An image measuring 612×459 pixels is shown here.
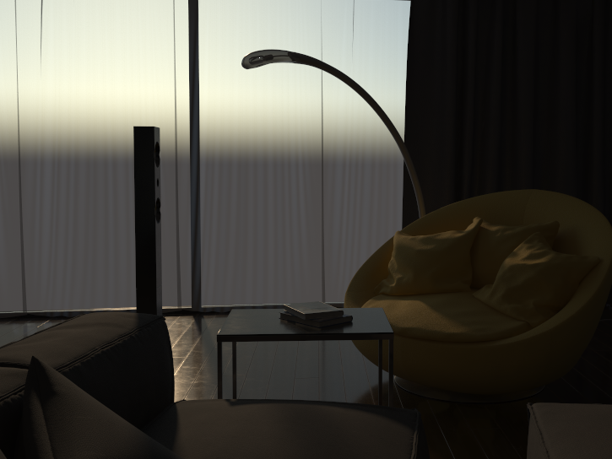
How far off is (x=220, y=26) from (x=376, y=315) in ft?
11.5

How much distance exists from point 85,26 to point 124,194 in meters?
1.25

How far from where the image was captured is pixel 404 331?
3518mm

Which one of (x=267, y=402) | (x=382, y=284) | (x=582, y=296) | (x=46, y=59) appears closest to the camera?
(x=267, y=402)

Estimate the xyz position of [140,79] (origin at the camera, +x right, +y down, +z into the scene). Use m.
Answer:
(-1.22, -1.11, 5.63)

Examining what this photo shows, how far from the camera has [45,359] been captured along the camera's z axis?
6.06 feet

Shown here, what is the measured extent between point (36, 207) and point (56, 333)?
12.5 ft

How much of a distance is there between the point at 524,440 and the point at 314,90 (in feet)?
11.2

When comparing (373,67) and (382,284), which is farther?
(373,67)

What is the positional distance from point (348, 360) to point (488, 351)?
49.3 inches

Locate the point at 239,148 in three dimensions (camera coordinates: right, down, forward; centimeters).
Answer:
(-50, -62, 573)

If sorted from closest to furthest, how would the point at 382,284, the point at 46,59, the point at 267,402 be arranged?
the point at 267,402, the point at 382,284, the point at 46,59

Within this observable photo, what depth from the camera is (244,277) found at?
18.9 feet

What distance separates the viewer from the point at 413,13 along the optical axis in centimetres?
538

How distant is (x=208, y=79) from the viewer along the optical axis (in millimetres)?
5682

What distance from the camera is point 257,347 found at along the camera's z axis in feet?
15.5

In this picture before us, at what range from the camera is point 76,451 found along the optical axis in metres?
1.39

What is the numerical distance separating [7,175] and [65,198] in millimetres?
422

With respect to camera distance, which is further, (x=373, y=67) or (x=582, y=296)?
(x=373, y=67)

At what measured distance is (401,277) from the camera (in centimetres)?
406

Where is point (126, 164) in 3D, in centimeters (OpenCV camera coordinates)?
(-133, -49, 569)

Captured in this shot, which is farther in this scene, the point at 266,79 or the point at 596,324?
the point at 266,79

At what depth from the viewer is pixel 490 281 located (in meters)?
3.89
